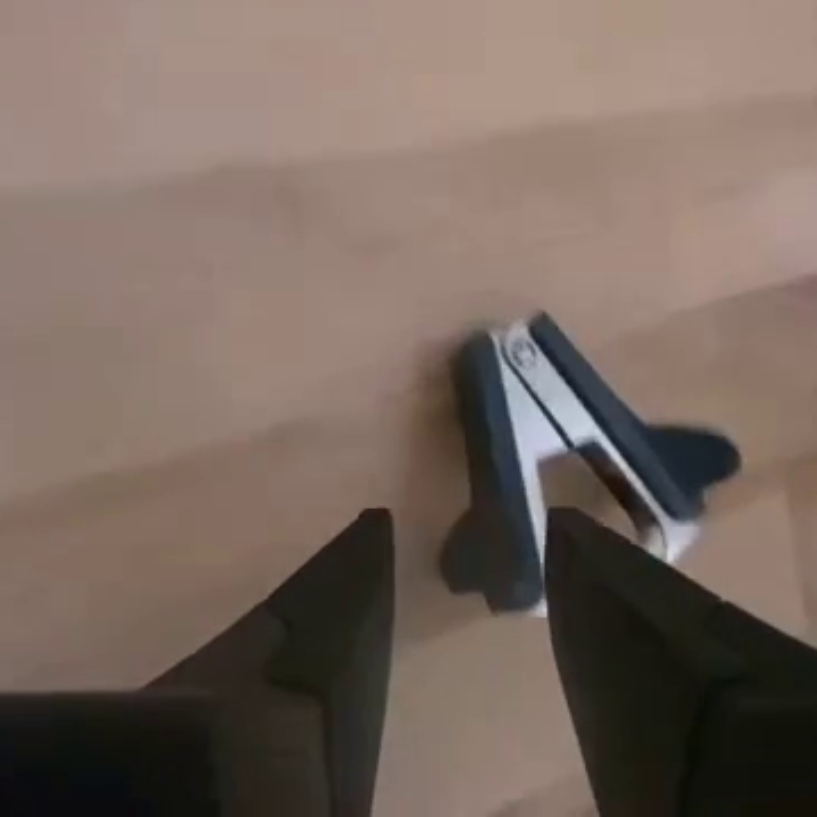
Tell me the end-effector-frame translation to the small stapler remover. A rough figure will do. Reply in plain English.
I can touch the small stapler remover with my fingertips by moving 2 centimetres to the right, 1 centimetre up and 4 centimetres forward.
